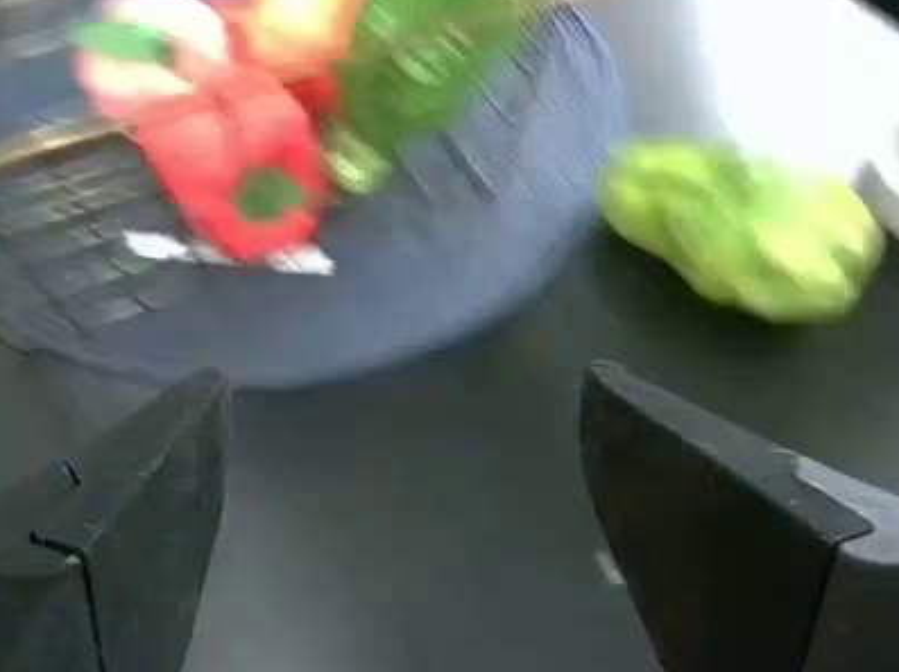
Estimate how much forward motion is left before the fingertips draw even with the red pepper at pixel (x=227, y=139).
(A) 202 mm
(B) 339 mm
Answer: A
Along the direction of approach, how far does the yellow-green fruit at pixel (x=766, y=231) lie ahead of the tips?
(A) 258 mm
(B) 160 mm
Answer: B
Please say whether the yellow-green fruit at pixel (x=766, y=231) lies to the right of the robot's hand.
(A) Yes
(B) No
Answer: A
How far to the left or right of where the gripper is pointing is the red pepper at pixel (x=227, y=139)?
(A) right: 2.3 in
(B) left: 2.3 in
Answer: B
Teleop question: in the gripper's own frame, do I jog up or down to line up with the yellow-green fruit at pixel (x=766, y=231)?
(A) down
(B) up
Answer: A
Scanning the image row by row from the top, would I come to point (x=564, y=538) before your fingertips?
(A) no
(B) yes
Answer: A
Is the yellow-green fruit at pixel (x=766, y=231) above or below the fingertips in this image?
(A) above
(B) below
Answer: A
